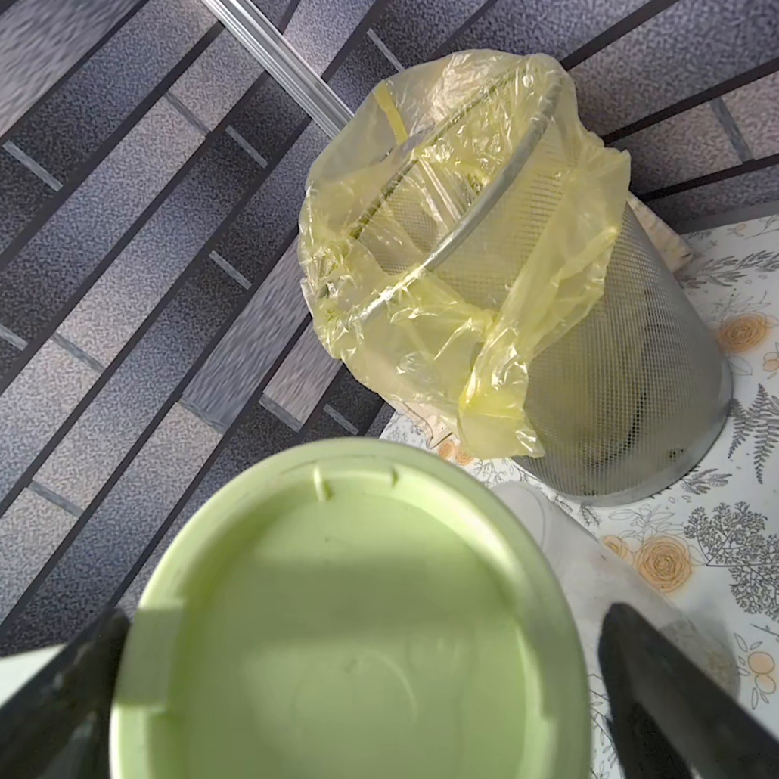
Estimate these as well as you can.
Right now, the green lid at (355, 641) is 0.1 inches from the gripper tips.
